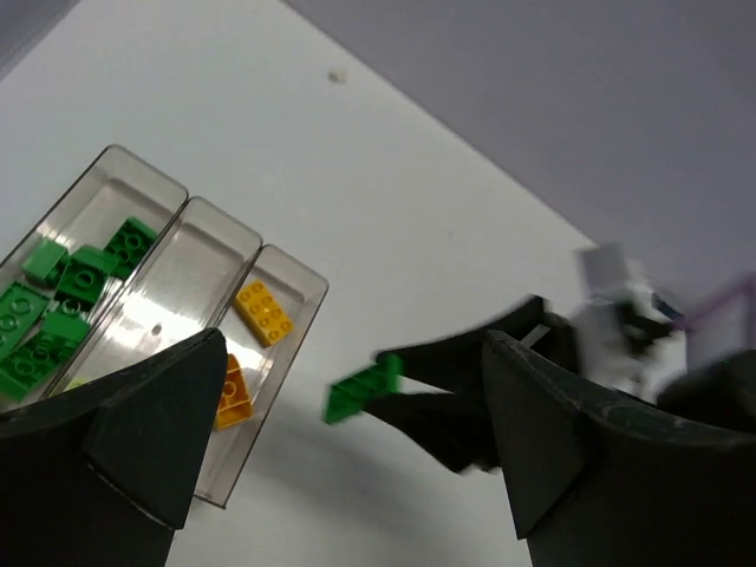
**To keep clear of the orange block at 234,406, should the operator jog the gripper to the right or left, as seen in the camera image?**
Right

**Would a robot be mistaken if it reported that the green lego at 376,380 appears left of the green brick at 45,265 in the camera image?**
Yes

**Turn the picture a quarter turn counterclockwise: would the green lego at 376,380 be below or above the orange block at 234,406?**
Above

